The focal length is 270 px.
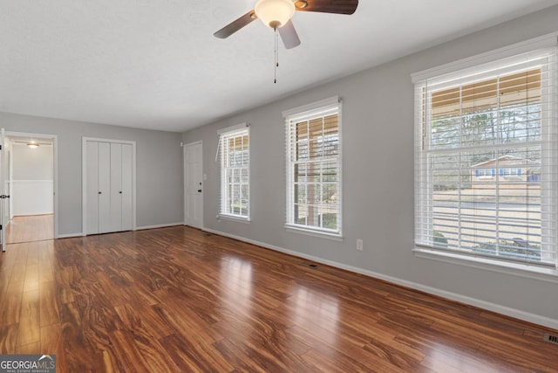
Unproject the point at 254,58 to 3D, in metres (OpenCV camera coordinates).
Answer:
(-0.28, -1.41, 2.97)

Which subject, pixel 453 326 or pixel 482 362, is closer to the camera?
pixel 482 362

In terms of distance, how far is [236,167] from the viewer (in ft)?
17.8

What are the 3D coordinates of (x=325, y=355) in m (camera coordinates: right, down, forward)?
(0.31, 1.13, 1.79)

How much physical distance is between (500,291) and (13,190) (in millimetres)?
12490

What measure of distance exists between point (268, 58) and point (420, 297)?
117 inches

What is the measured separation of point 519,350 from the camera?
6.03 ft

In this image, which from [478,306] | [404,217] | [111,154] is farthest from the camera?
[111,154]

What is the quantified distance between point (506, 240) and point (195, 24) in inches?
130

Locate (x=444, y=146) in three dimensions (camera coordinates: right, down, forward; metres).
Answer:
(1.67, -0.41, 2.71)

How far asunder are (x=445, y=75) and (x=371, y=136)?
92cm

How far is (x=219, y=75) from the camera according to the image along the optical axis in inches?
135

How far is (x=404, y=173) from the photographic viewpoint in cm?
296

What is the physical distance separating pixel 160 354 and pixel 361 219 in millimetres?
2488

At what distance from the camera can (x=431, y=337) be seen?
78.5 inches

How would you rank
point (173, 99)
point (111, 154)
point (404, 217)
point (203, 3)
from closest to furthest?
point (203, 3)
point (404, 217)
point (173, 99)
point (111, 154)

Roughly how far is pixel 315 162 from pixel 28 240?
5.95m

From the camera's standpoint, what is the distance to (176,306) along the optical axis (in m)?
2.51

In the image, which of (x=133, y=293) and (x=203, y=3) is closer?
(x=203, y=3)

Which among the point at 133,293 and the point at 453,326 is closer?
the point at 453,326

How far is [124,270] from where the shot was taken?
11.6 ft

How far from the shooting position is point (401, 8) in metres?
2.13

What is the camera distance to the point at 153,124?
246 inches
